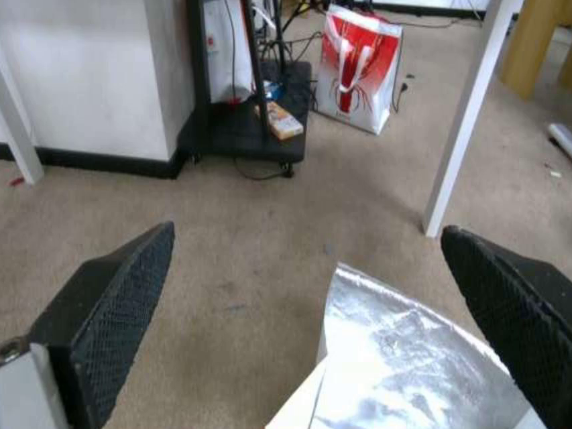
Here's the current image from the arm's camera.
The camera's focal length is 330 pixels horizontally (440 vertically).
Operator: How far does the camera sit from the surface at [432, 76]? Answer in a sentence.
Robot: It's 1.751 meters away.
Operator: The surface at [47, 126] vs the surface at [30, 362]: is the first one nearer the camera? (yes/no)
Robot: No
Operator: What's the range from the camera to the surface at [418, 33]? Tell me briefly.
Robot: About 2.302 meters from the camera.
Operator: Depth check: is the surface at [416, 335] in front of the surface at [271, 201] from the camera's point of view? (yes/no)
Robot: Yes
Operator: Where along the depth axis is the surface at [471, 150], counting from the camera? Answer in a sentence.
Robot: The camera is 1.257 meters from the surface at [471, 150].
